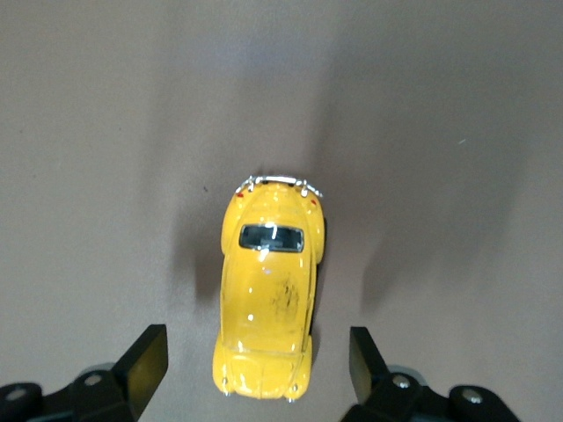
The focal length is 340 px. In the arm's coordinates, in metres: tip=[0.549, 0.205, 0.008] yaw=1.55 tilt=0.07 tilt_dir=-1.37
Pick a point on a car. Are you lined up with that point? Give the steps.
Car: pixel (268, 303)
Where the gripper would land: (261, 336)
Gap right in the image ≈ 0.005 m
Gap up in the image ≈ 0.025 m
Image right, in the arm's axes = (cos(yaw), sin(yaw)) = (cos(1.55), sin(1.55)) = (0.021, 1.000)
Image up, in the arm's axes = (-sin(yaw), cos(yaw)) = (-1.000, 0.021)
Move = gap right × image right + gap up × image up = 0.005 × (0.021, 1.000) + 0.025 × (-1.000, 0.021) = (-0.025, 0.006) m
Target = tip + move = (0.549, 0.205) + (-0.025, 0.006) = (0.524, 0.211) m
Distance to move = √((-0.025)² + 0.006²) = 0.026 m
Lined up (within 0.02 m)? 0.026 ≥ 0.02, so no
